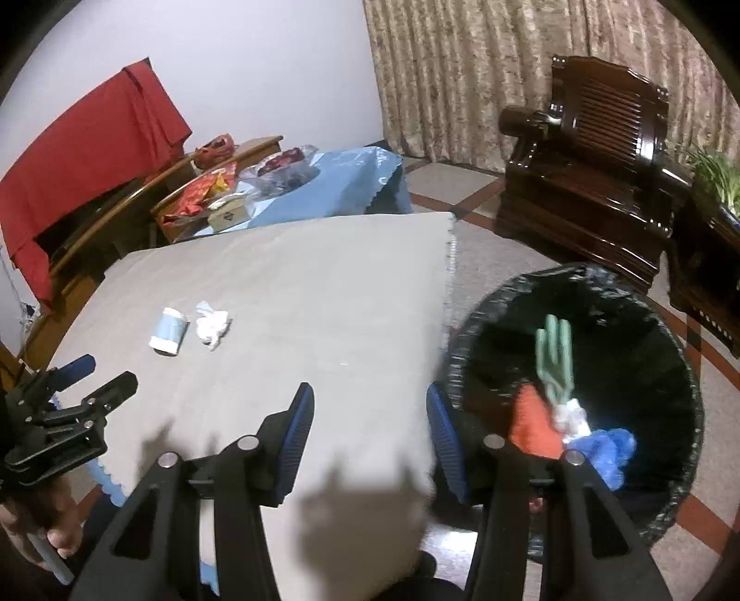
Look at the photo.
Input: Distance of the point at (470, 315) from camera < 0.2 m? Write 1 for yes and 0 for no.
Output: 0
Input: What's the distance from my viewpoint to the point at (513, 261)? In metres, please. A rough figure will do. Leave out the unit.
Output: 1.11
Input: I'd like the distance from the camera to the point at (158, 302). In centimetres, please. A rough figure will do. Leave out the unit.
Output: 52
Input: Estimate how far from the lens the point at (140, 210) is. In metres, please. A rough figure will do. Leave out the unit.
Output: 1.12
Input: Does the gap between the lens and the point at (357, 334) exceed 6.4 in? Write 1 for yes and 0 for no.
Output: 1
